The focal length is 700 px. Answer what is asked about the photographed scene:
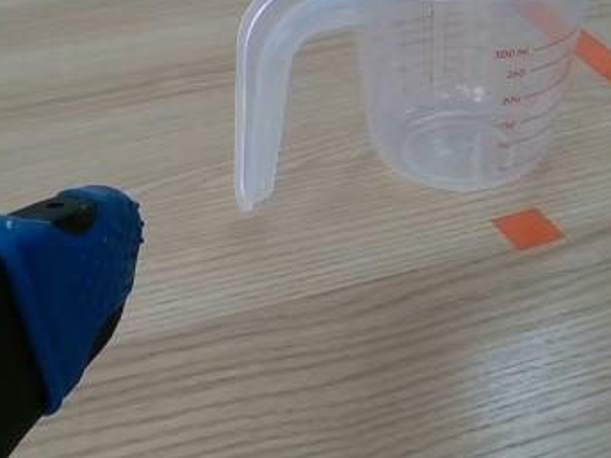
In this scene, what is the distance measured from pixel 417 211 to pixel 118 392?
0.421ft

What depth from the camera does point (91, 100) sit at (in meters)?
0.37

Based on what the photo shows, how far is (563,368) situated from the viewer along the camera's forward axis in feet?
0.68

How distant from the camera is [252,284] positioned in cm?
25.1

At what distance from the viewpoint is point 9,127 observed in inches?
13.96

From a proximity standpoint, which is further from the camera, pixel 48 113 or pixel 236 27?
pixel 236 27

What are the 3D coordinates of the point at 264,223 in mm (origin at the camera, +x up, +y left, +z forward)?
(2, 16, 277)

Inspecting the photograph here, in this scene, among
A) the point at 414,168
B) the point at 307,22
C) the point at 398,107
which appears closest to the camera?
the point at 307,22

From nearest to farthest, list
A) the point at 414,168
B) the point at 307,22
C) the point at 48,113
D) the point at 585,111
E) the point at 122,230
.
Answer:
the point at 122,230 → the point at 307,22 → the point at 414,168 → the point at 585,111 → the point at 48,113

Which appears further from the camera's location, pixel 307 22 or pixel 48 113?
pixel 48 113

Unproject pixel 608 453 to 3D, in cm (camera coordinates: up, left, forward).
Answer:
(-6.1, -8.2, 18.4)

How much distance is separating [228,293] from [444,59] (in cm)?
11.0

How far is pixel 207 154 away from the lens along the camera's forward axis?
320 mm

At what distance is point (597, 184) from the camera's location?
0.899 ft

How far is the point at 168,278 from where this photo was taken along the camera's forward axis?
0.26 m

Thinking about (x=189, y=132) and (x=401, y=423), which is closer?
(x=401, y=423)

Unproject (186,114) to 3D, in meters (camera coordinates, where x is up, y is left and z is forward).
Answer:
(0.056, 0.058, 0.349)

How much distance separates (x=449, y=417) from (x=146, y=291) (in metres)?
0.12

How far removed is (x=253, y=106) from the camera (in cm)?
24.7

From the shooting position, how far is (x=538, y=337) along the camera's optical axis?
0.22m

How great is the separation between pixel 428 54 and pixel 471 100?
2.4 cm

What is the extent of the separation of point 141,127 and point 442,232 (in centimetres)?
16.2

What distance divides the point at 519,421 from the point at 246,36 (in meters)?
0.15
